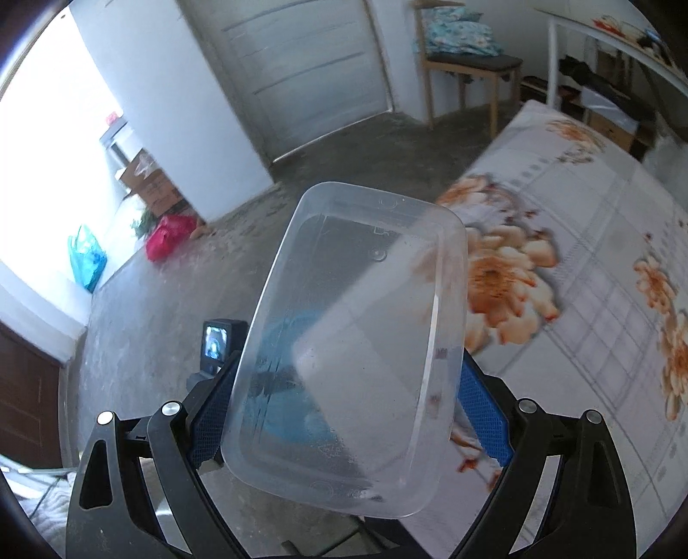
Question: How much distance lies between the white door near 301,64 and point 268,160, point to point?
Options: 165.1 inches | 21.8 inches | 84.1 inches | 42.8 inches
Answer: 21.8 inches

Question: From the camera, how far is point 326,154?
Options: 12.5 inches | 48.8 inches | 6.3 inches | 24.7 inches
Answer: 48.8 inches

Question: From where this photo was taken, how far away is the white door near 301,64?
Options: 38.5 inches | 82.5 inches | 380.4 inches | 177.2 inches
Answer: 38.5 inches

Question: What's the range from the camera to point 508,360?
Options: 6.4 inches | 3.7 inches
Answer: 6.4 inches

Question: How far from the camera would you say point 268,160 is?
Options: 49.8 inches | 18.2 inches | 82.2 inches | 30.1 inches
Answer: 49.8 inches

